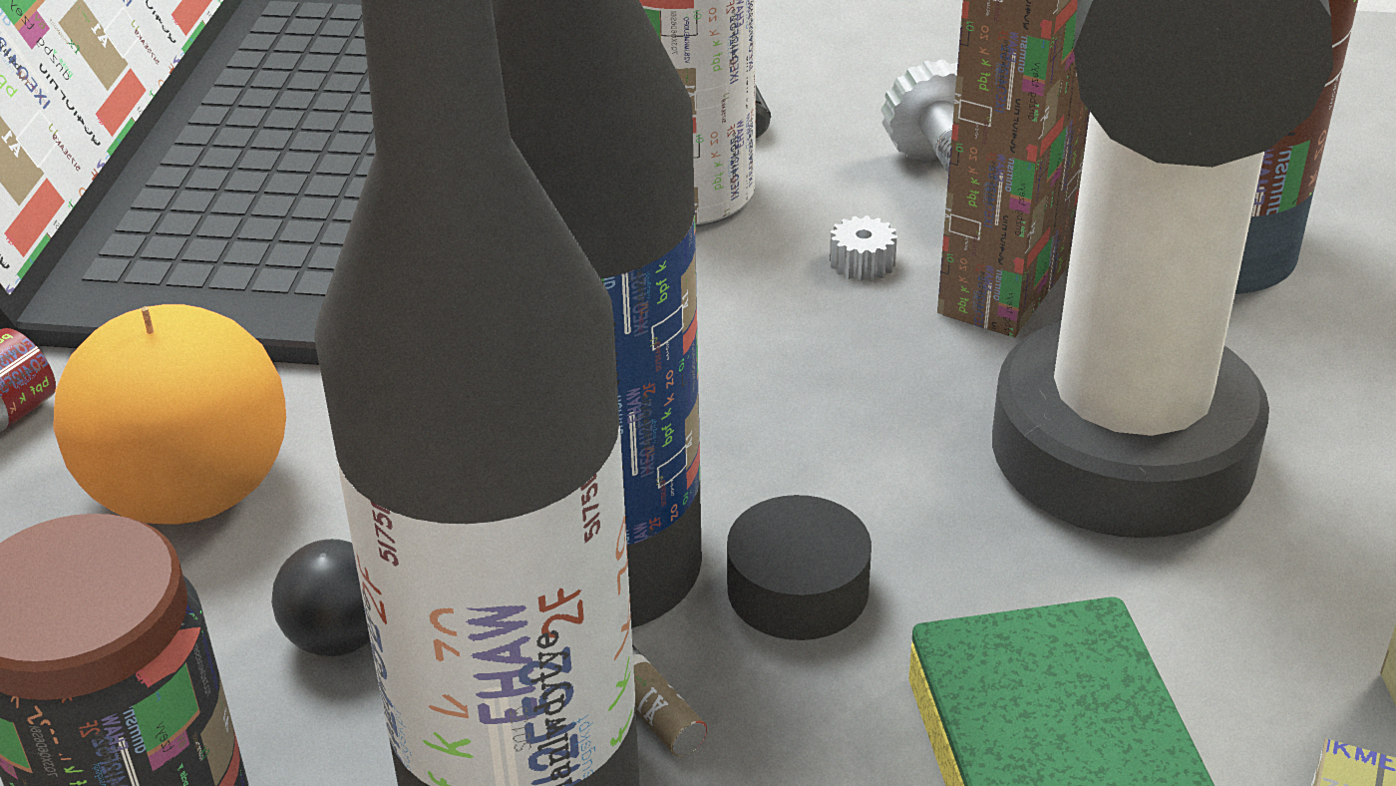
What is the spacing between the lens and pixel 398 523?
46.2 cm

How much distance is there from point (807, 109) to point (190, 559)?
400mm

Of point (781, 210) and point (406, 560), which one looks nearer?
point (406, 560)

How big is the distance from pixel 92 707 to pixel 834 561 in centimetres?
25.2

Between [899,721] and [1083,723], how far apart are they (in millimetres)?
64

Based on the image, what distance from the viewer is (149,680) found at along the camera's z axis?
499 mm

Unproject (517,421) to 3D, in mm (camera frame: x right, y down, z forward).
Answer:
(-44, 7, 440)

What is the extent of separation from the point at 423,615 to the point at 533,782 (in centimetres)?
7.2

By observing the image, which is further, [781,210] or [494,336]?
[781,210]

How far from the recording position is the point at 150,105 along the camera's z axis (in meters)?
0.89

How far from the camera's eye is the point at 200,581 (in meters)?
0.66

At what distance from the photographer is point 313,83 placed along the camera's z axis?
91.4cm

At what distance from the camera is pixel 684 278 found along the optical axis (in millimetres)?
564

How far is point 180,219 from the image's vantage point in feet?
2.68

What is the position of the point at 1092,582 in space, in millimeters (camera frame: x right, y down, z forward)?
(141, 68, 648)

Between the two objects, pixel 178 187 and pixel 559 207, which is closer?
pixel 559 207

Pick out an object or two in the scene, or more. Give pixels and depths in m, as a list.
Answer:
- gear [863,248]: 0.787 m
- cap [798,567]: 0.624 m

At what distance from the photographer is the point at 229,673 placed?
620 mm
